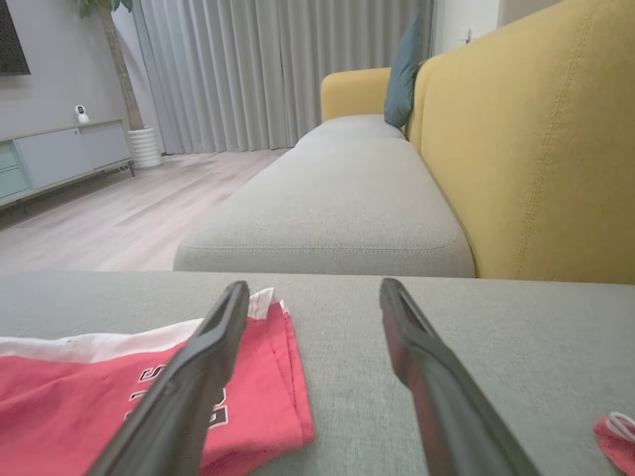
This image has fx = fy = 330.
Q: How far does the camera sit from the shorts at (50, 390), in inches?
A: Maybe 7.5 inches.
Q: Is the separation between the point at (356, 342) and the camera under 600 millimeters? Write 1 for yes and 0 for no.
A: 1
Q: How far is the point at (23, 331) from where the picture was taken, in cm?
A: Its depth is about 31.8 centimeters.
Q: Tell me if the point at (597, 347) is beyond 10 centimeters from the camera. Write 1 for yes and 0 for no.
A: 1
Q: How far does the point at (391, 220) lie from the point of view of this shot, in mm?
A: 592 millimeters, roughly.
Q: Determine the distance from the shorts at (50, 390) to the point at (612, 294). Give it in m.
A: 0.491 meters or so.
